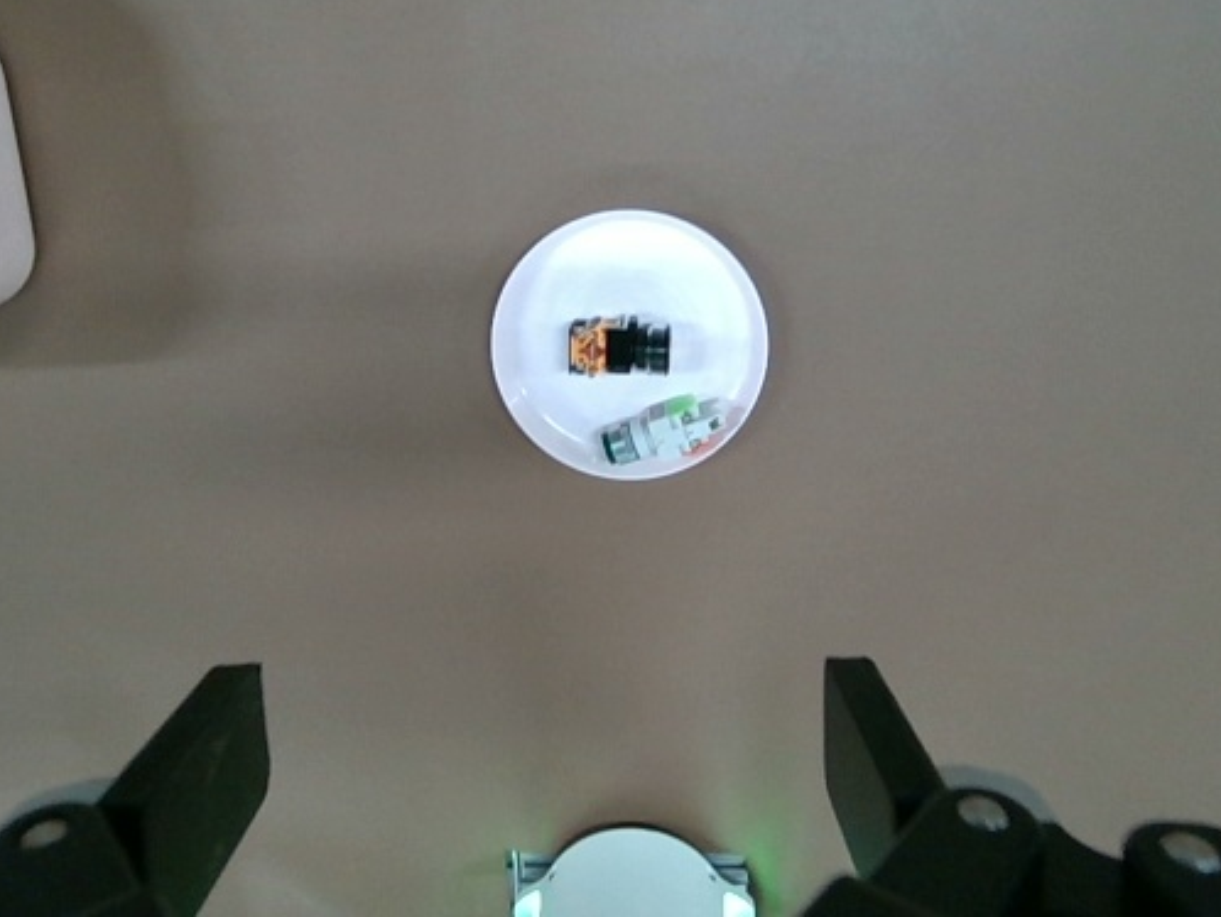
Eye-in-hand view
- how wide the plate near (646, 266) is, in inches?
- 7.3in
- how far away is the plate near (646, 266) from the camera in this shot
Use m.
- 0.636m
